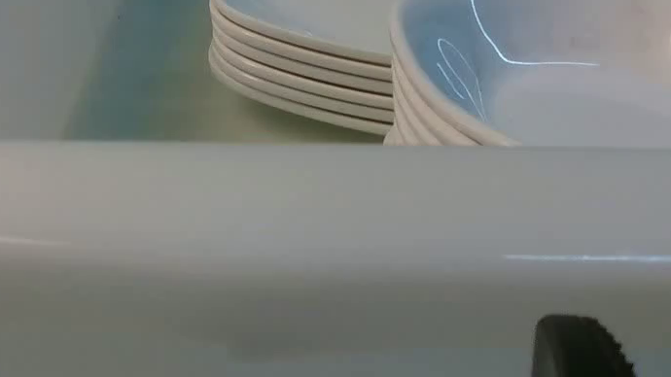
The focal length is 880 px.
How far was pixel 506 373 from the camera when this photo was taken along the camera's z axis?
0.154m

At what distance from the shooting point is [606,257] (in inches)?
4.97

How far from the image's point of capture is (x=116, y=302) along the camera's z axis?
13.0 centimetres

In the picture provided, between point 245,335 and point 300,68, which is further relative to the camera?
point 300,68

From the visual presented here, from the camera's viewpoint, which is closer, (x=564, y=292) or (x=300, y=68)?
(x=564, y=292)

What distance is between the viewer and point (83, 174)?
5.38 inches

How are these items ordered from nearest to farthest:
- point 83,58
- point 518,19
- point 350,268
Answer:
point 350,268, point 518,19, point 83,58

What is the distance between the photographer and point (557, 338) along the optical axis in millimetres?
109

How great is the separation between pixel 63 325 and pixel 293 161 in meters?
0.043

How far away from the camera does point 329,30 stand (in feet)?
1.230

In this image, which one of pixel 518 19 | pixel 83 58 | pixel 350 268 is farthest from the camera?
pixel 83 58

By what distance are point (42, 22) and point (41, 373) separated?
0.806ft

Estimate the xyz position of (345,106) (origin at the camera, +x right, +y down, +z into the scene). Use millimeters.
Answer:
(4, -33, 355)

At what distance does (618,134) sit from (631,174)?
0.474 feet

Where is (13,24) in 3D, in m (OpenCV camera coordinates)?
(-0.129, -0.066, 0.348)

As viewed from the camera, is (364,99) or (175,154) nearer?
(175,154)

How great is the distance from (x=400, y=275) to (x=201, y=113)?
12.00 inches

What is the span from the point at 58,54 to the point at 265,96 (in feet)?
0.348

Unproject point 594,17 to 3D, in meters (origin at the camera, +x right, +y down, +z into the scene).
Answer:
(0.088, -0.058, 0.299)

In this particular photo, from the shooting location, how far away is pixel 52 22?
39.3cm

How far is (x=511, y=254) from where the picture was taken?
0.413 feet

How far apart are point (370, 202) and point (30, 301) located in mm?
53

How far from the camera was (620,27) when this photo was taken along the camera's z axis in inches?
11.76
